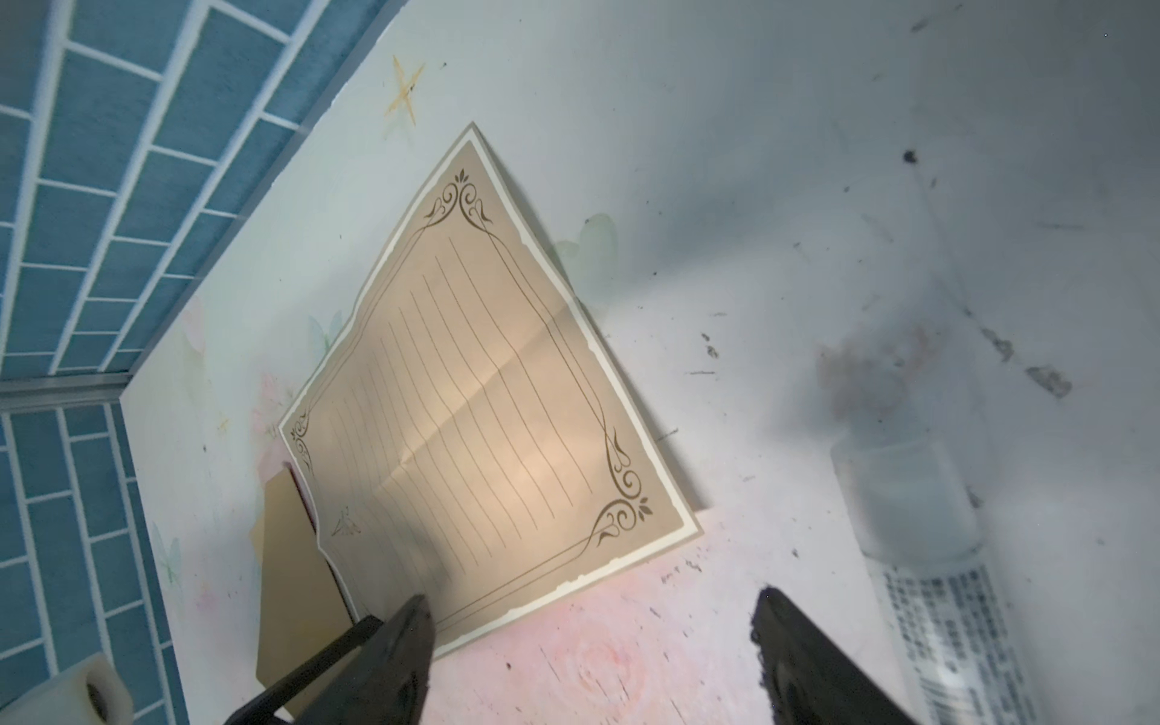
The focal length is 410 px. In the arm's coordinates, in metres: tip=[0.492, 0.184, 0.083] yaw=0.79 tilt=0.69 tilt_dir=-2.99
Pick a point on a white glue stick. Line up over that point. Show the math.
White glue stick: pixel (908, 504)
Where the gripper would land: (683, 515)
Offset right in the picture ≈ 0.061 m
Offset up in the picture ≈ 0.024 m
Picture right, in the arm's axes = (cos(yaw), sin(yaw)) = (cos(0.79), sin(0.79)) = (0.704, 0.710)
Picture up, in the arm's axes = (-sin(yaw), cos(yaw)) = (-0.710, 0.704)
Move = offset right × picture right + offset up × picture up = 0.061 × (0.704, 0.710) + 0.024 × (-0.710, 0.704) = (0.026, 0.060) m
New position = tip + move = (0.492, 0.184) + (0.026, 0.060) = (0.518, 0.244) m
Distance to move = √(0.026² + 0.060²) = 0.065 m
Lined up before the move (within 0.02 m)? 0.065 ≥ 0.02, so no
